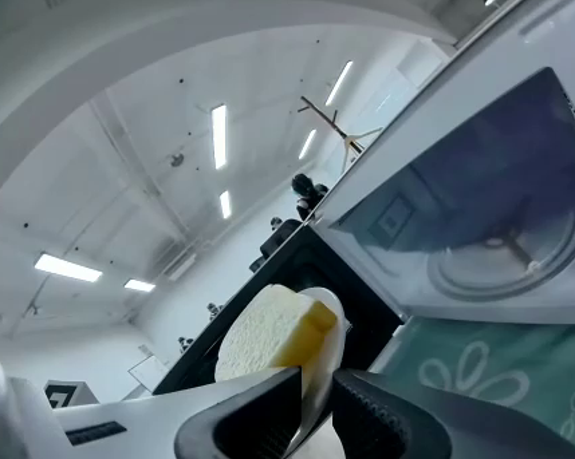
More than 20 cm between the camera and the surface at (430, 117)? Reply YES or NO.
NO

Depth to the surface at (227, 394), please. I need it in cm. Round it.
It's 6 cm away.

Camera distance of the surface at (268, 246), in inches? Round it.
Maybe 50 in.

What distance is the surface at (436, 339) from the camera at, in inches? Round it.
Somewhere near 8 in.

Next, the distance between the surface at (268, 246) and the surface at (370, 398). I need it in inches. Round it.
approx 48 in

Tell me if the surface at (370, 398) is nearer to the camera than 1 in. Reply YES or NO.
NO

